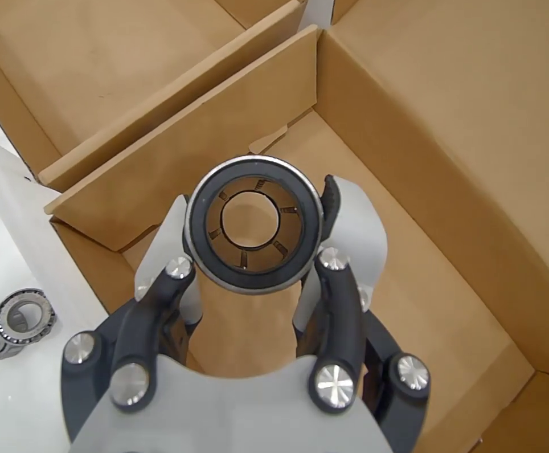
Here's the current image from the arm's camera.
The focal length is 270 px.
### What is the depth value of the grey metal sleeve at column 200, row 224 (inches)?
4.1 inches

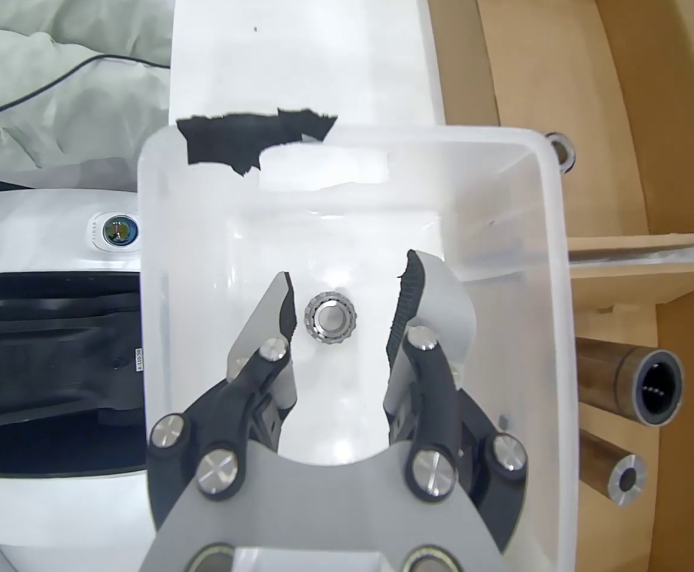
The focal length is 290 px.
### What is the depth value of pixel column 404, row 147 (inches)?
5.4 inches

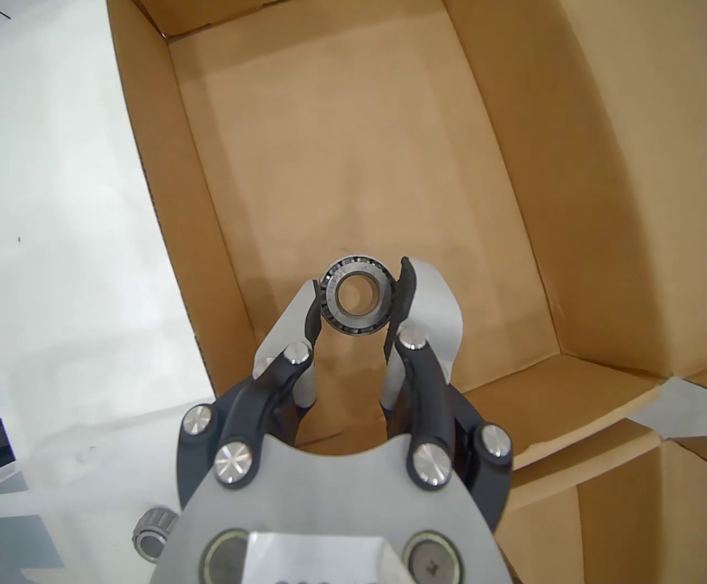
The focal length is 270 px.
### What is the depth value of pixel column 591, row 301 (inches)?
5.7 inches

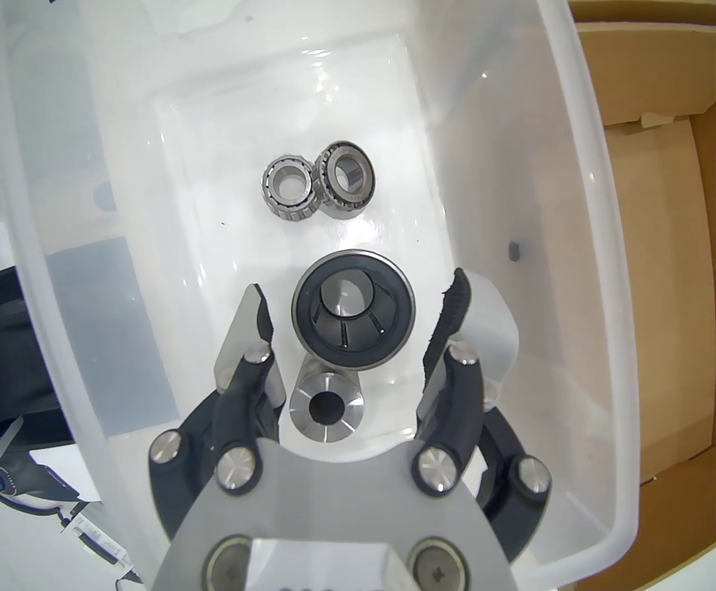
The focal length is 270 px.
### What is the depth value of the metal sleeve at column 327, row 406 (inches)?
5.1 inches

